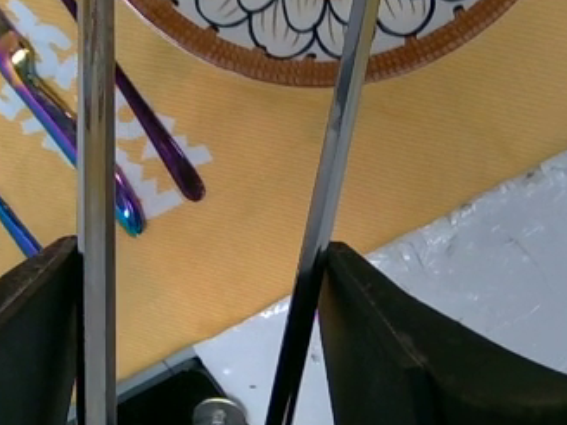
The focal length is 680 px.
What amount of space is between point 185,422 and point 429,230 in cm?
17.6

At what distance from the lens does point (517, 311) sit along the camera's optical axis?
0.35 meters

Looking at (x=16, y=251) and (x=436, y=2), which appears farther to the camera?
(x=16, y=251)

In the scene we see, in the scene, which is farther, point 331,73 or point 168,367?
point 168,367

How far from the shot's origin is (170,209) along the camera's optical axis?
338 millimetres

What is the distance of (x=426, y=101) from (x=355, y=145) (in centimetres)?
3.8

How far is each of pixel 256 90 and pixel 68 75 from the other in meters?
0.09

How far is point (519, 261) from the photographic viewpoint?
1.128 feet

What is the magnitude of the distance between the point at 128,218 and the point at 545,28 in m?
0.21

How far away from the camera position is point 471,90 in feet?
1.02

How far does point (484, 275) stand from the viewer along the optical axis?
0.35m

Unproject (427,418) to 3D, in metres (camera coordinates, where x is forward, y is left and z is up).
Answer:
(0.074, -0.015, -0.022)

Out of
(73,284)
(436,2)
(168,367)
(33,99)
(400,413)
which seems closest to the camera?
(400,413)

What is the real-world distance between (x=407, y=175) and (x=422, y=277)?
5.6cm

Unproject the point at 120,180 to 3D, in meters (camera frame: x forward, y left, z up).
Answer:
(0.331, 0.081, 0.016)

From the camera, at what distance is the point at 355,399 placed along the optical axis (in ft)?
0.37

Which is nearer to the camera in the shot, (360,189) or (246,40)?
(246,40)

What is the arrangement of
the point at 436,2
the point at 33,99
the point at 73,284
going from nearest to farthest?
the point at 73,284 → the point at 436,2 → the point at 33,99

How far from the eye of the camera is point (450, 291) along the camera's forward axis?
1.151 feet

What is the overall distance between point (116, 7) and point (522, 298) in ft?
0.80

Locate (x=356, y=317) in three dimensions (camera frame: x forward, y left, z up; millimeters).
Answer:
(111, -12, -17)

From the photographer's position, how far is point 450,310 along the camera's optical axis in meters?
0.35

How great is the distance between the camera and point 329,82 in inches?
11.11
